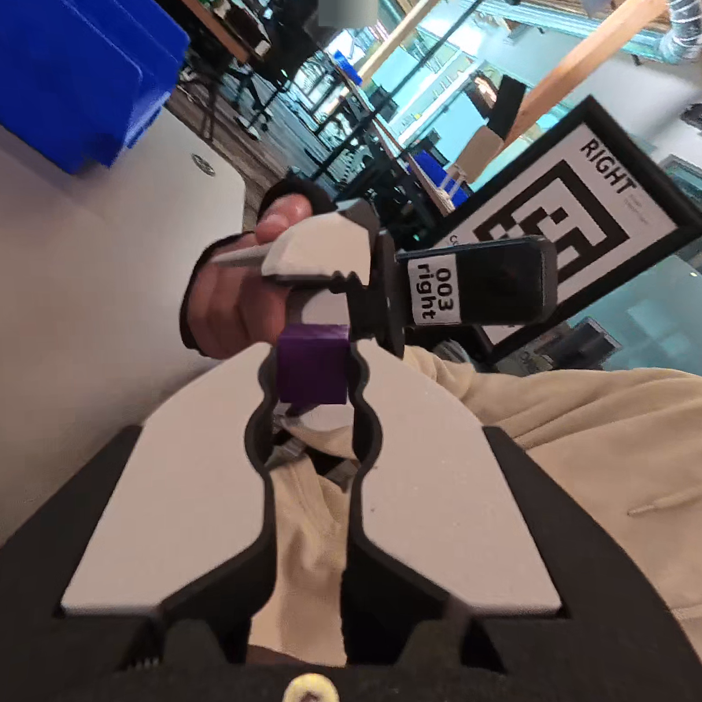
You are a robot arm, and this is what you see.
**Report the depth difference of the spot at column 439, row 189 with respect to the spot at column 116, row 176. No need to be exact.**
~219 centimetres.

**Report the depth difference of the spot at column 666, row 500 with respect to the spot at column 149, row 364. No need to be exact.**
~15 centimetres.

**Report the depth difference of the spot at column 411, row 449 with respect to the spot at column 30, row 580. No need to be exact.**
~3 centimetres.

**Can you estimate how far the spot at column 30, row 580 is from the spot at column 116, row 176? No need to be exact.**
~43 centimetres.

**Compute the norm of the vector from the spot at column 439, row 189 to the spot at column 411, row 449. No need to be exact.**
~269 centimetres.

**Say the depth of the spot at column 224, row 597. No need to be exact.**
~6 centimetres.

**Straight-line distance, the spot at column 224, row 597 to the spot at column 149, row 364? No need to be exact.**
~26 centimetres.

